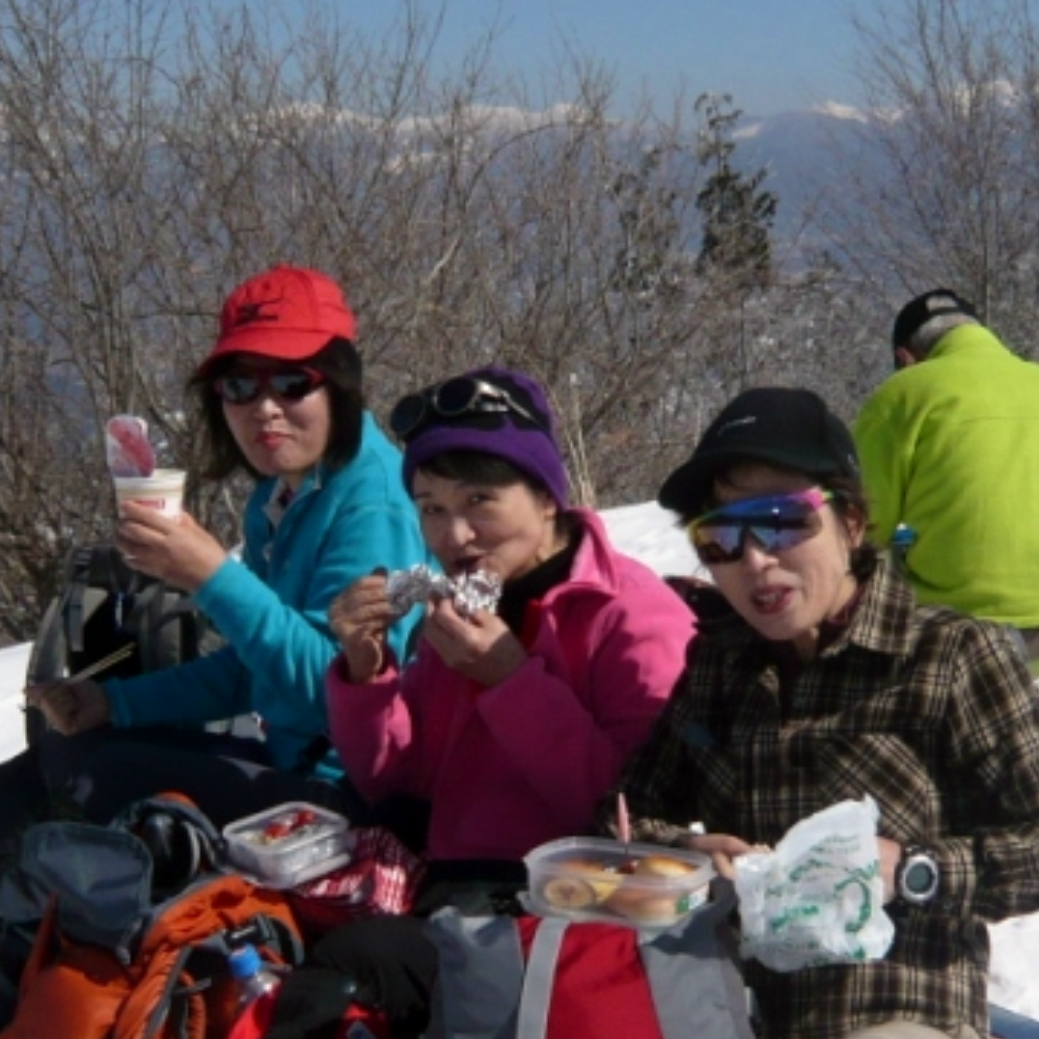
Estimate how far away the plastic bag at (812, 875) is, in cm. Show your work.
Edge pixels: (837, 802), (859, 963)
Real size ≈ 21.1 cm
Size in the image = √((859 - 837)² + (963 - 802)²) = 162 px
Focal length ≈ 1740 px
Distance from the camera = focal length · real size / size in the image = 1740 · 21.1 / 162 = 226.6 cm
